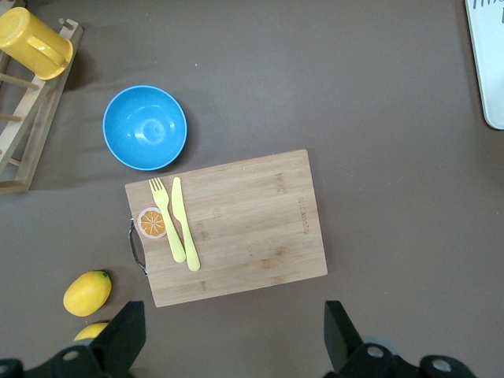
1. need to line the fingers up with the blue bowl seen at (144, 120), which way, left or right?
Confirmed: left.
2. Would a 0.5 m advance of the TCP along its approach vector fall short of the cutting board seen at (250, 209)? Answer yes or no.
no
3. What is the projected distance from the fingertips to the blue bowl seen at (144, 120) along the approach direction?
Roughly 37.6 cm ahead of the tips.
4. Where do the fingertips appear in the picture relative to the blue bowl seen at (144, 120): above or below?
The fingertips appear below the blue bowl seen at (144, 120) in the picture.
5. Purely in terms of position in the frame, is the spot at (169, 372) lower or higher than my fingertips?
The spot at (169, 372) is lower in the frame.
